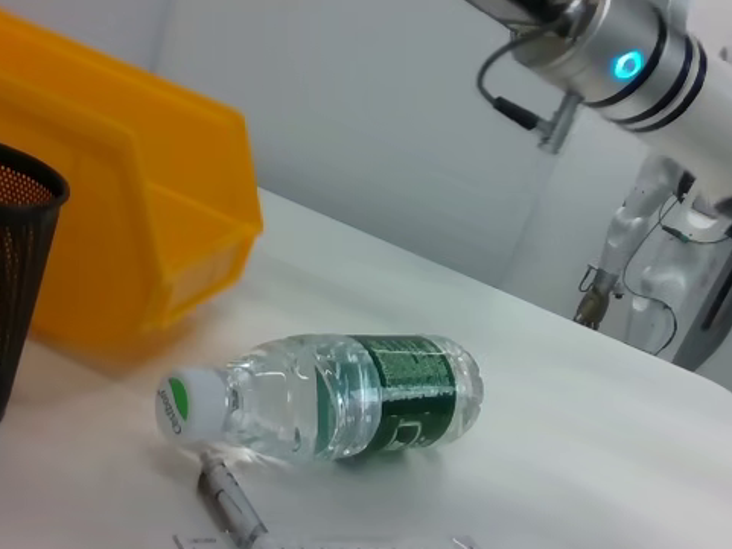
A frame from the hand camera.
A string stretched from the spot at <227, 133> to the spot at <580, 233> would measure 2.41 m.
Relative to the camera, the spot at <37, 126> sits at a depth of 0.43 m.
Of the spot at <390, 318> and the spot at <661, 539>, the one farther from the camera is the spot at <390, 318>.
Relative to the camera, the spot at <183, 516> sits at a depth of 0.37 m.
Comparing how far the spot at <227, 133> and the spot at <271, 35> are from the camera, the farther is the spot at <271, 35>.
